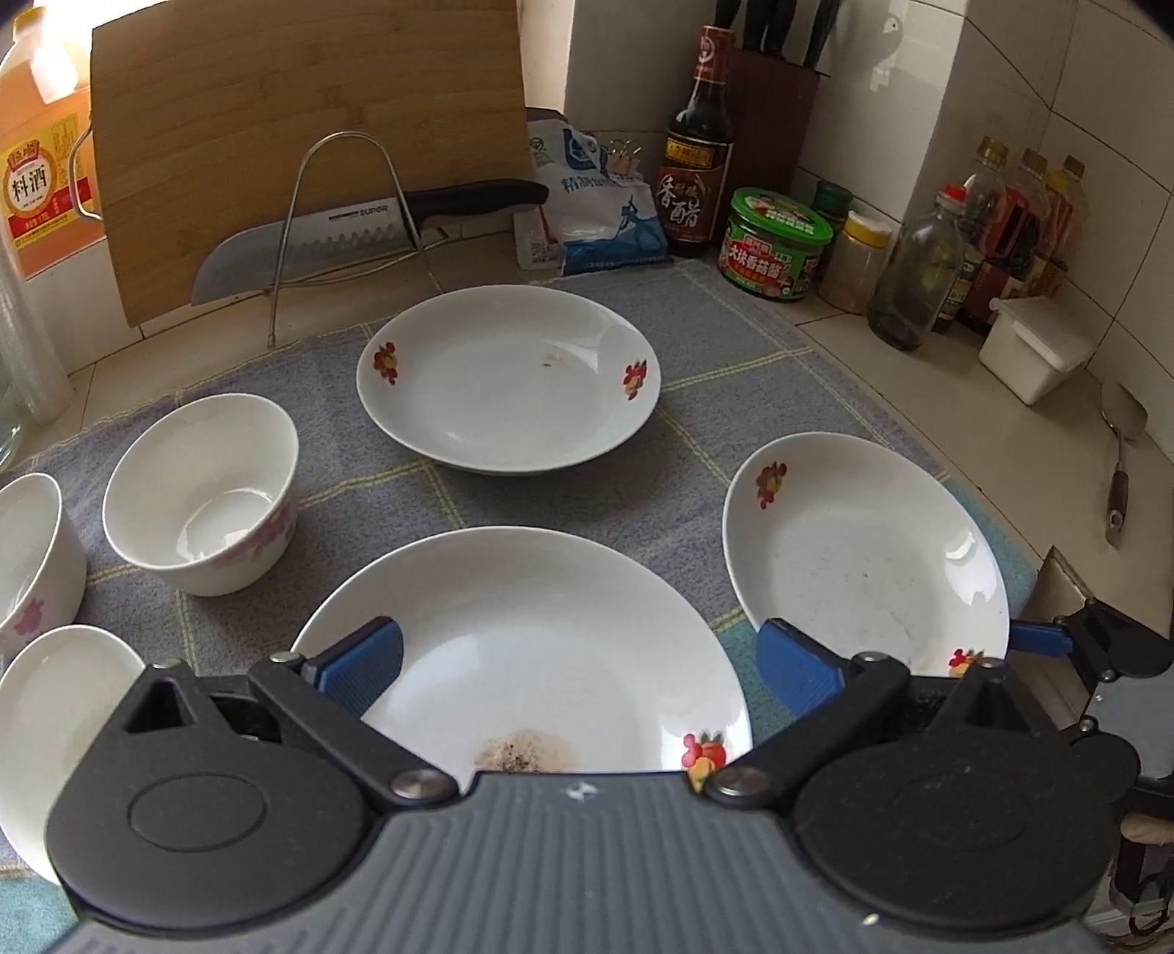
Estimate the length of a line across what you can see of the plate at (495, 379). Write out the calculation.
True size: about 18.0 cm
Opposite edges: (356, 379), (660, 379)
Apparent size = 660 - 356 = 304 px
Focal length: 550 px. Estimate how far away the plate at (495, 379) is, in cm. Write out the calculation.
Depth = focal length * true size / apparent size = 550 * 18.0 / 304 = 32.6 cm
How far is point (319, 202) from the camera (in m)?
0.33
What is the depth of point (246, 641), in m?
0.22
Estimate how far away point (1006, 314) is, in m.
0.43
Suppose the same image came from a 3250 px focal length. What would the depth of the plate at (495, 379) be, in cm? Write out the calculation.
Depth = focal length * true size / apparent size = 3250 * 18.0 / 304 = 192.4 cm
